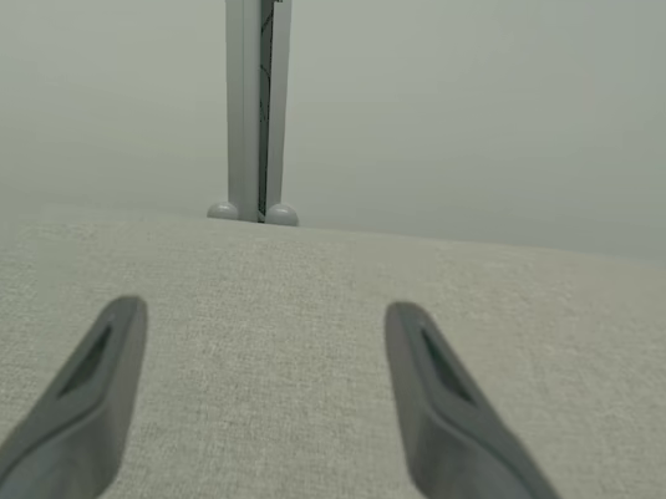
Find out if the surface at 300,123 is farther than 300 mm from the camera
Yes
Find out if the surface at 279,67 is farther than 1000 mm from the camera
No
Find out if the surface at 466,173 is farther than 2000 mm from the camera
No
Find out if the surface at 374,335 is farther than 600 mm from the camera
No
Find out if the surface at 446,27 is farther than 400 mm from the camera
Yes
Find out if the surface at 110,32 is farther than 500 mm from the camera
Yes
